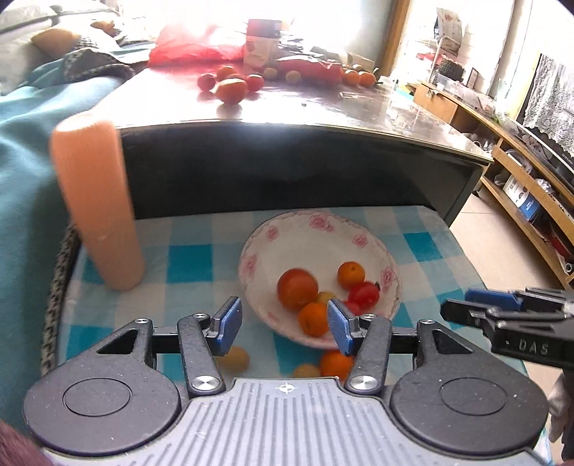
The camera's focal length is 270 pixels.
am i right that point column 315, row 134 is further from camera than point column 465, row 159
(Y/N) N
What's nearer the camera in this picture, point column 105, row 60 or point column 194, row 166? point column 194, row 166
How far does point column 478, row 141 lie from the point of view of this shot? roughly 123.0cm
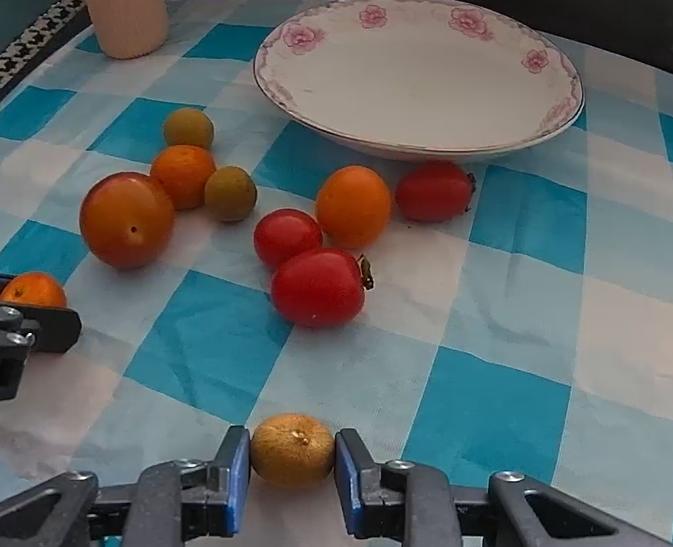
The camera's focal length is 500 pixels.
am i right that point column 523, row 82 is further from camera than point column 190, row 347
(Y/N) Y
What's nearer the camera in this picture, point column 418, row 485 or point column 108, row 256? point column 418, row 485
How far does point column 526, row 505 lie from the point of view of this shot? roughly 7.7cm
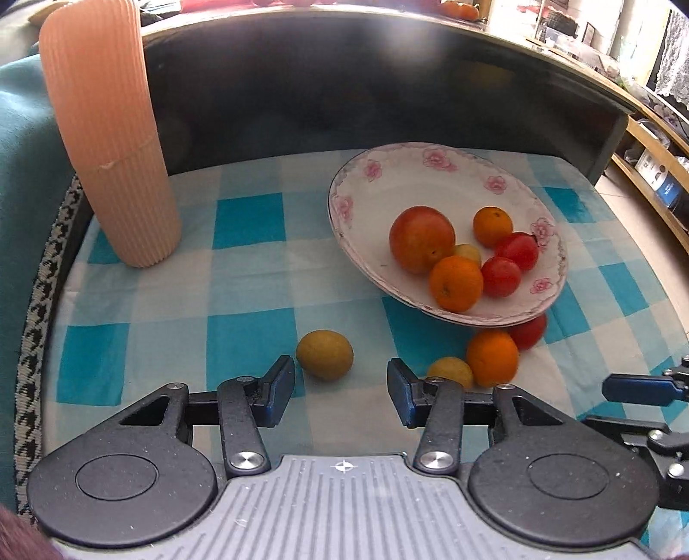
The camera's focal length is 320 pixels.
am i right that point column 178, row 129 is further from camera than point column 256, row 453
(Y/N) Y
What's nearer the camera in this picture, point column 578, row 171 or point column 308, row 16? point column 308, row 16
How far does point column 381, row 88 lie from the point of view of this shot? roughly 23.9cm
